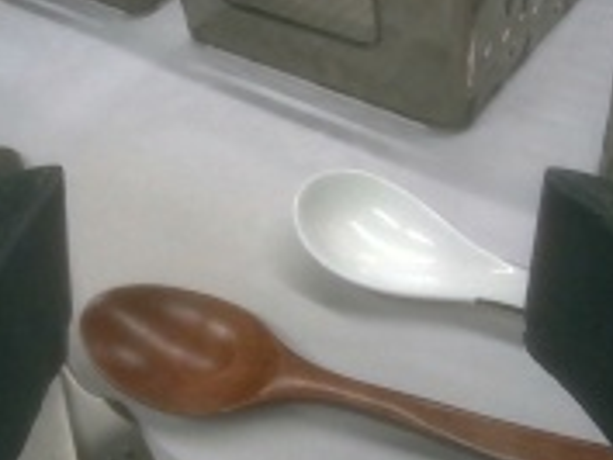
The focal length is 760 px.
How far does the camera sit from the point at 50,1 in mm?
409

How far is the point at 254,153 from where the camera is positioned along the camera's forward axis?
0.307 metres

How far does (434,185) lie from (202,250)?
0.292 feet

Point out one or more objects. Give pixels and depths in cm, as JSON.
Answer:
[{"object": "white spoon", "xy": [382, 240], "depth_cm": 25.4}, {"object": "wooden spoon", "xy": [188, 354], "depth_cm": 22.5}]

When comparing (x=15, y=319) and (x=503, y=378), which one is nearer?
(x=15, y=319)

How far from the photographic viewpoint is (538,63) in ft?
1.059

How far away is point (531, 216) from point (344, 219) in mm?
65

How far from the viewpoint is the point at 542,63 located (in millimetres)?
322

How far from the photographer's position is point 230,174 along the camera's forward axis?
0.300 meters

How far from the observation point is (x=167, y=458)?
0.224 m

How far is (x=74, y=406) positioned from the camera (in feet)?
0.753

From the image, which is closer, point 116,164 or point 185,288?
point 185,288

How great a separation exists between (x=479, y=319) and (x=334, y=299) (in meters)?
0.046

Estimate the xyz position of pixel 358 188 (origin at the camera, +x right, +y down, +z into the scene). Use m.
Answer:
(0.017, -0.015, 0.264)

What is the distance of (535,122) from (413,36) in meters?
0.063

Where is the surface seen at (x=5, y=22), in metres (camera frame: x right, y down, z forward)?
(-0.169, -0.116, 0.401)

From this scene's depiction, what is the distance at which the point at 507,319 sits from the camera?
9.60 inches

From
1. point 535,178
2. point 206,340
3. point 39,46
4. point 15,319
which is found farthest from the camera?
point 39,46
